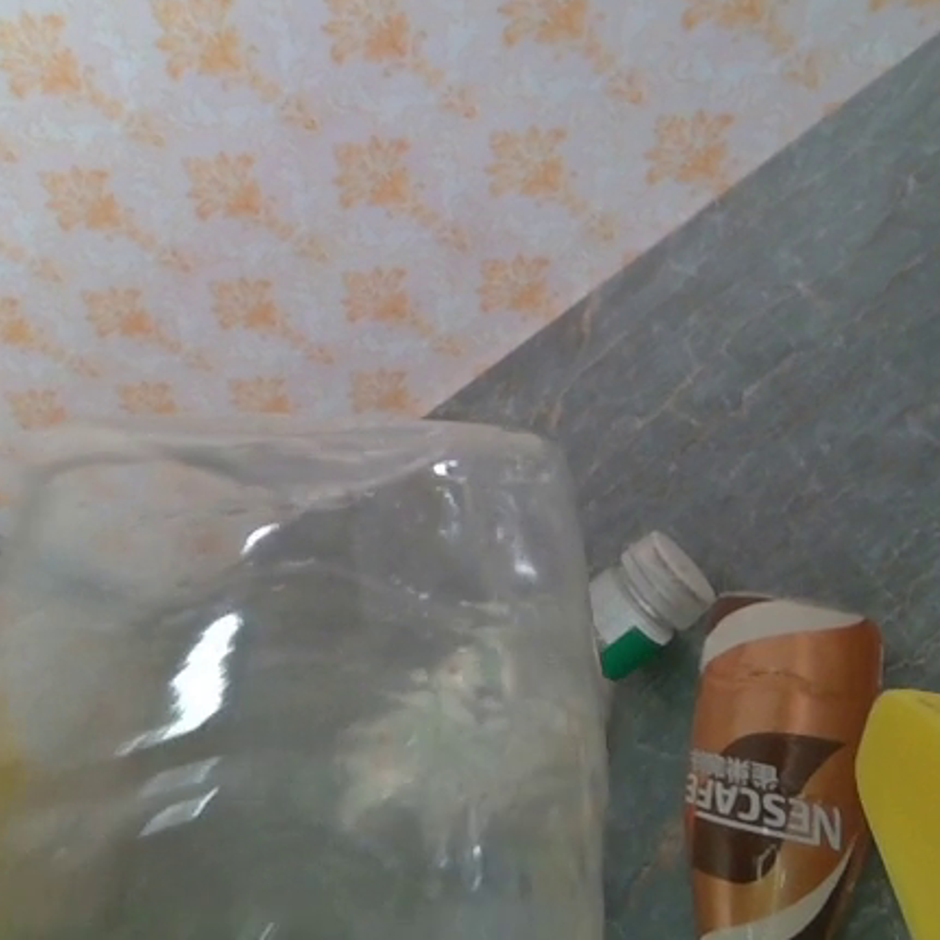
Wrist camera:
To keep a napkin apart from the green-necked bottle at (644, 600), which side of the photo, left or right, should it be placed on?
left
Which direction of camera yaw, left or right, would bring the Nescafe-labelled bottle at (777, 768) closer to the middle of the image?
right
